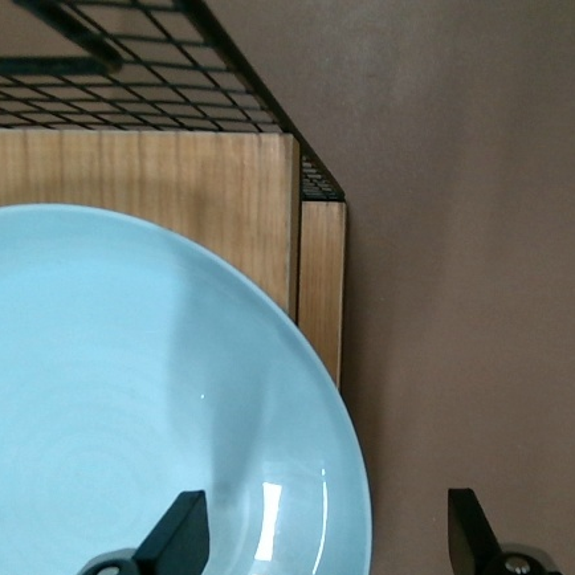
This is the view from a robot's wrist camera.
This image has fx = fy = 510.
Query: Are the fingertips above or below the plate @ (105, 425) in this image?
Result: Below
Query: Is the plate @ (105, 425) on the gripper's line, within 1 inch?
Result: No
